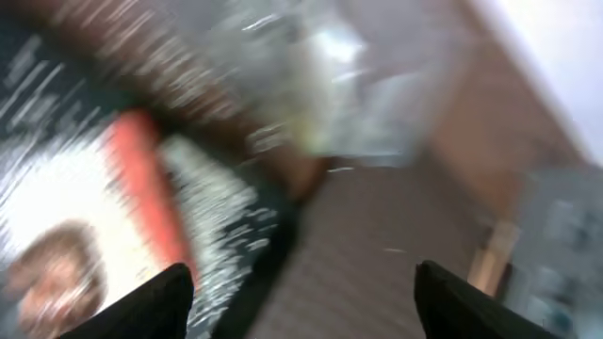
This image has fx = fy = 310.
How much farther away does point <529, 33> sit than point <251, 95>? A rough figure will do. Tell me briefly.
Point <529, 33> sits deeper in the scene than point <251, 95>, by 0.18 metres.
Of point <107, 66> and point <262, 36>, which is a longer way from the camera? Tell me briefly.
Checking point <107, 66> against point <262, 36>, the farther from the camera turns out to be point <262, 36>.
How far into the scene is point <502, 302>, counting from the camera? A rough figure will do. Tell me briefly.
From the lens, point <502, 302> is about 0.38 metres away.
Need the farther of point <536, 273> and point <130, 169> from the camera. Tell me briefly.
In this photo, of point <536, 273> and point <130, 169>, the more distant one is point <536, 273>.
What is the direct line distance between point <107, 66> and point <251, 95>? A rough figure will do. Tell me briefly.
Straight-line distance, point <107, 66> to point <251, 95>: 0.10 metres.
